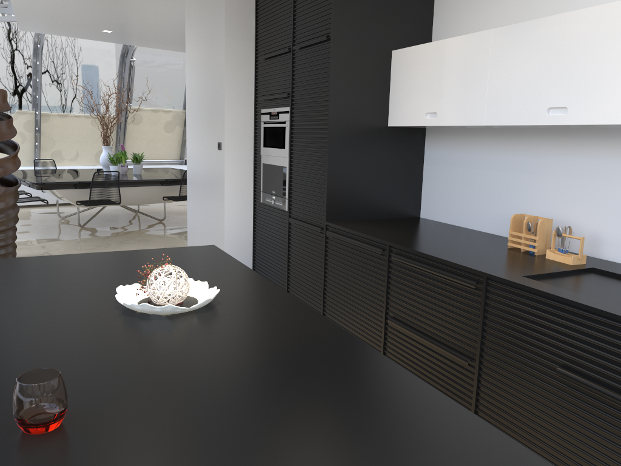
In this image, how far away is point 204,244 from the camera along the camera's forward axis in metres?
5.60

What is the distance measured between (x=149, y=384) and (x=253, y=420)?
30 centimetres

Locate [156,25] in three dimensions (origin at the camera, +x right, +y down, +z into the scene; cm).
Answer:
(-214, -289, 749)

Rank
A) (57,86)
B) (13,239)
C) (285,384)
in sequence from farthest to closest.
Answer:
(57,86) > (13,239) > (285,384)

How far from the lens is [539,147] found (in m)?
3.09

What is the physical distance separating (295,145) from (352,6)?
108 centimetres

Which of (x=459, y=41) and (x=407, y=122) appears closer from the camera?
(x=459, y=41)

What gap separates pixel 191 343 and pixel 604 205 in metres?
2.27

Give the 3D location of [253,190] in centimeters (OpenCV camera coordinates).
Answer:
(-53, -39, 496)

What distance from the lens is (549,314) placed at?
6.96ft

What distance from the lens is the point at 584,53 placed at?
2.43m

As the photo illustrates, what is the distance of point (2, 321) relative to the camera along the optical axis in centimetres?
161

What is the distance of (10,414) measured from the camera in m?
1.09

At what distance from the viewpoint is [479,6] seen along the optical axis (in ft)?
11.3

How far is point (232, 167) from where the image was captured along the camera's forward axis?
15.8ft

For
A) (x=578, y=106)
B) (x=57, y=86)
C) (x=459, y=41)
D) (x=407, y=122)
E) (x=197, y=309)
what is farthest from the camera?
(x=57, y=86)

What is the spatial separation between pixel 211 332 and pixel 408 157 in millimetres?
2710

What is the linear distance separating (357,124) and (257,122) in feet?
4.53

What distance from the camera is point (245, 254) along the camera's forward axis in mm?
5029

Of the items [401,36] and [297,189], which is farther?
[297,189]

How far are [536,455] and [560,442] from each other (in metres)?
1.30

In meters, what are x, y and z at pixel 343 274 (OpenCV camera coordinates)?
(0.22, 0.27, 3.55)
